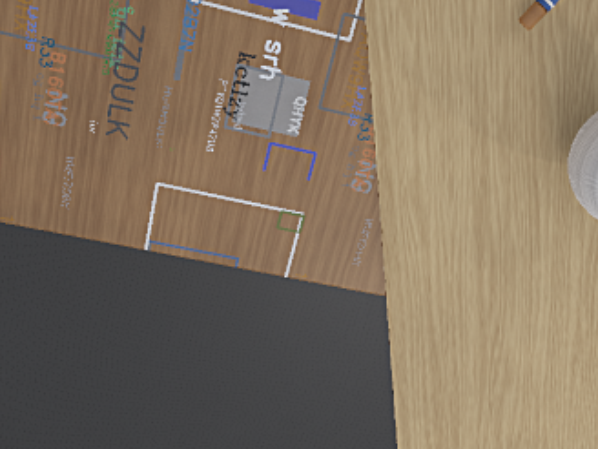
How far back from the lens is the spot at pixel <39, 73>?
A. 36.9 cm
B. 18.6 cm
A

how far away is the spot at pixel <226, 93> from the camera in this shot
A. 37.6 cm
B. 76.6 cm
A

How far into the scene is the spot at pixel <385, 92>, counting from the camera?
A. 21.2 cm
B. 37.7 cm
B

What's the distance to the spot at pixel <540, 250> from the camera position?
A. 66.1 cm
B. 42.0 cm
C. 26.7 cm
B

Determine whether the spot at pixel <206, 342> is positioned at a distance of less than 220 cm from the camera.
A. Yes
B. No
A

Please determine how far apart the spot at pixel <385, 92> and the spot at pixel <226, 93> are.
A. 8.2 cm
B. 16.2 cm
A

